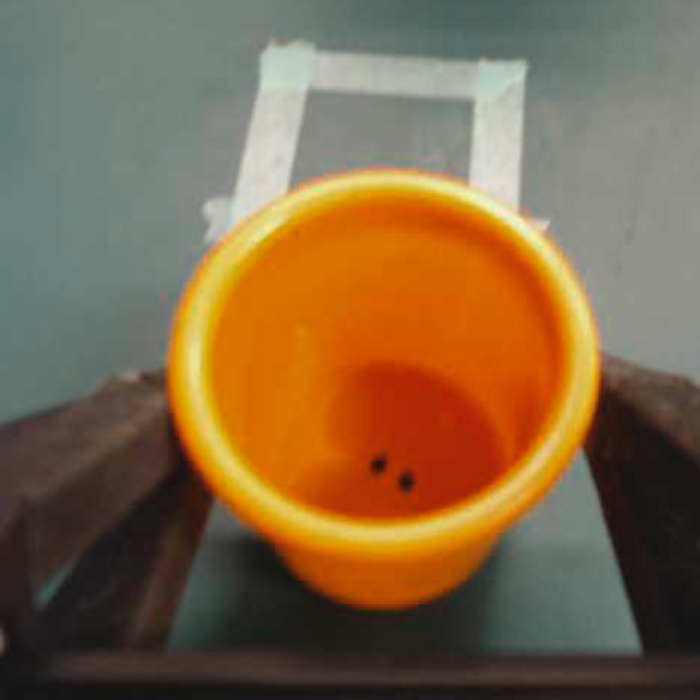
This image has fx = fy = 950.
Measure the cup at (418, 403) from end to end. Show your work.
Actual size: about 5.4 cm
Edge pixels: (241, 226), (525, 511)
Size in the image = sqrt((525 - 241)^2 + (511 - 226)^2) = 402 px
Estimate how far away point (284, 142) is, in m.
0.222
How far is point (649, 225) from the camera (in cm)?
21.1
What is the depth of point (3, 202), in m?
0.213
